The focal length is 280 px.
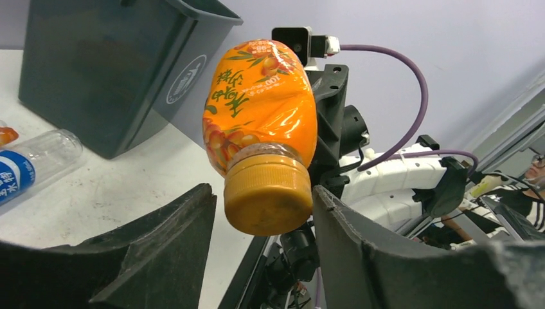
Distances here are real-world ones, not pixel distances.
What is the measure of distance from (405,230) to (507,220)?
9.50 inches

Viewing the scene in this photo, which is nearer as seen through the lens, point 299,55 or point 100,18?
point 299,55

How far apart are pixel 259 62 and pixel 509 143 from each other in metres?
0.751

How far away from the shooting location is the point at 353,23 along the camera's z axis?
0.663 metres

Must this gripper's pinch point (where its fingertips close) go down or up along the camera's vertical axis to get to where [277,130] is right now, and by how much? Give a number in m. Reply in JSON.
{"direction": "up", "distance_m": 0.030}

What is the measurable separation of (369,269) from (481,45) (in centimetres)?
78.1

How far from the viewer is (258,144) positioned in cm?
12.9

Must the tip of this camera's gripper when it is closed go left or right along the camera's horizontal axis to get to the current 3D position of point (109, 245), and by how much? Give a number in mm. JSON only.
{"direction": "left", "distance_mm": 34}

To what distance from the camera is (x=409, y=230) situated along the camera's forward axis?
2.387 feet

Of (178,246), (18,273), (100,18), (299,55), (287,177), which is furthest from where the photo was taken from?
(100,18)

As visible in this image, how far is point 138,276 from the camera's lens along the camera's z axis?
6.5 cm

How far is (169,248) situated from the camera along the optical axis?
84 millimetres

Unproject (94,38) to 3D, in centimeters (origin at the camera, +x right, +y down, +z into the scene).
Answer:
(-27.9, -18.9, 43.6)

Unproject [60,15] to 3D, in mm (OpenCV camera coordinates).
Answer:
(-330, -224, 431)

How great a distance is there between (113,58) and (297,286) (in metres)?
0.563

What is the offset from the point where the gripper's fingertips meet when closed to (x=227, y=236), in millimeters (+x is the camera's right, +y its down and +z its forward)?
(-88, 152, 449)

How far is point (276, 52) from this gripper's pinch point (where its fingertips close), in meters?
0.081

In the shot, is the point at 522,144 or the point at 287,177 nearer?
the point at 287,177

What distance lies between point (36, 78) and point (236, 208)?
0.575 metres

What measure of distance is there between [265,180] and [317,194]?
0.103 ft

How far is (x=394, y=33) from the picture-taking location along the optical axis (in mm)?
652

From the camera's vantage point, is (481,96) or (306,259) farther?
(481,96)

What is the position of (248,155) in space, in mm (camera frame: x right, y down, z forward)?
(-10, -1, 124)

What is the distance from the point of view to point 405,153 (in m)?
0.423

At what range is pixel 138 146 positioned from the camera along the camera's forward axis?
0.637m

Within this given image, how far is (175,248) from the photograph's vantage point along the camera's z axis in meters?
0.090

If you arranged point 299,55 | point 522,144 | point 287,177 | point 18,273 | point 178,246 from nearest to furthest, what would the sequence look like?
point 18,273 < point 178,246 < point 287,177 < point 299,55 < point 522,144
